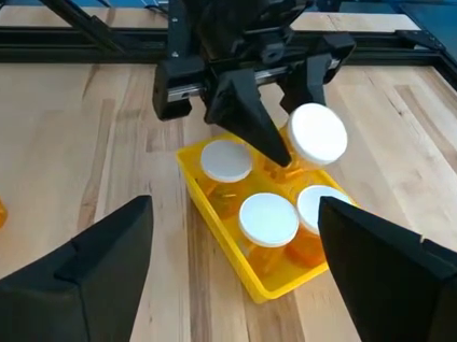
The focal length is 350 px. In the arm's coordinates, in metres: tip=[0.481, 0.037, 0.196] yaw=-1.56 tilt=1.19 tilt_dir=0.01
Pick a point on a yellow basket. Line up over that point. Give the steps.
Yellow basket: pixel (269, 287)
Where the gripper would land: below the image
Offset right in the image ≈ 0.038 m
Offset up in the image ≈ 0.057 m
Image right, in the arm's axes = (cos(yaw), sin(yaw)) = (cos(-1.56), sin(-1.56)) = (0.011, -1.000)
Image up, in the arm's axes = (-sin(yaw), cos(yaw)) = (1.000, 0.011)
Move = offset right * image right + offset up * image up = 0.038 * (0.011, -1.000) + 0.057 * (1.000, 0.011) = (0.057, -0.037) m
Goal = tip + move = (0.481, 0.037) + (0.057, -0.037) = (0.538, 0.000) m
Length of the move = sqrt(0.057^2 + (-0.037)^2) = 0.068 m
Lined up before moving (within 0.02 m)? 0.068 >= 0.02, so no
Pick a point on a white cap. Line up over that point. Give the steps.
White cap: pixel (269, 223)
Where the gripper would land: below the image
Offset right in the image ≈ 0.035 m
Offset up in the image ≈ 0.085 m
Image right, in the arm's axes = (cos(yaw), sin(yaw)) = (cos(-1.56), sin(-1.56)) = (0.011, -1.000)
Image up, in the arm's axes = (-sin(yaw), cos(yaw)) = (1.000, 0.011)
Move = offset right * image right + offset up * image up = 0.035 * (0.011, -1.000) + 0.085 * (1.000, 0.011) = (0.085, -0.034) m
Goal = tip + move = (0.481, 0.037) + (0.085, -0.034) = (0.566, 0.003) m
Length of the move = sqrt(0.085^2 + (-0.034)^2) = 0.092 m
Lined up before moving (within 0.02 m)? 0.092 >= 0.02, so no
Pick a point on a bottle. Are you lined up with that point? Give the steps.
Bottle: pixel (226, 158)
Where the gripper would land: below the image
Offset right in the image ≈ 0.006 m
Offset up in the image ≈ 0.147 m
Image right, in the arm's axes = (cos(yaw), sin(yaw)) = (cos(-1.56), sin(-1.56)) = (0.011, -1.000)
Image up, in the arm's axes = (-sin(yaw), cos(yaw)) = (1.000, 0.011)
Move = offset right * image right + offset up * image up = 0.006 * (0.011, -1.000) + 0.147 * (1.000, 0.011) = (0.147, -0.004) m
Goal = tip + move = (0.481, 0.037) + (0.147, -0.004) = (0.628, 0.033) m
Length of the move = sqrt(0.147^2 + (-0.004)^2) = 0.147 m
Lined up (within 0.02 m)? 0.147 >= 0.02, so no
